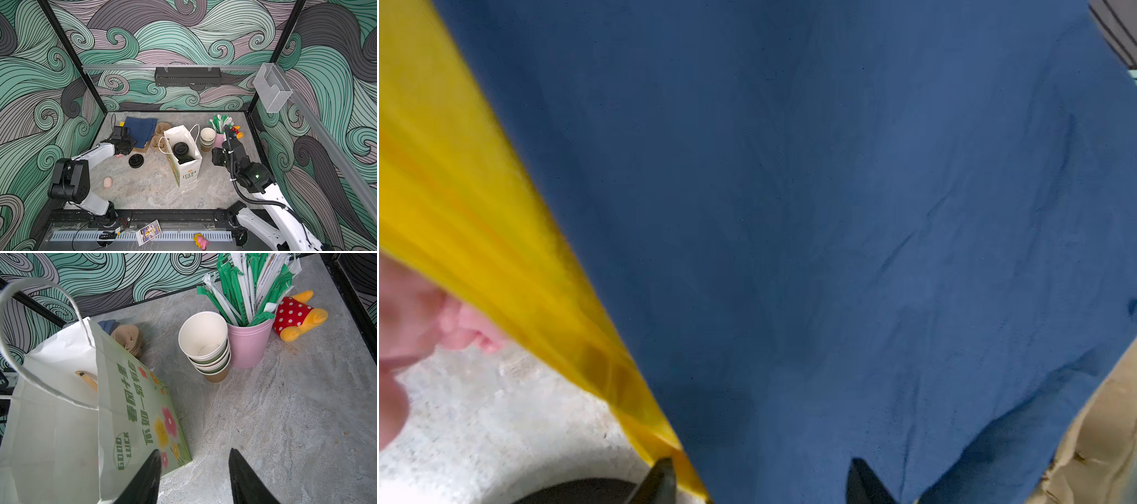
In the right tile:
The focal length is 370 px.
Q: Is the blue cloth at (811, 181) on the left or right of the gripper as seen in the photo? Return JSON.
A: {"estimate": "right"}
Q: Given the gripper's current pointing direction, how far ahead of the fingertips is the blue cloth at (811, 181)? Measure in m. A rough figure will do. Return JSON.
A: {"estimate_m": 0.05}
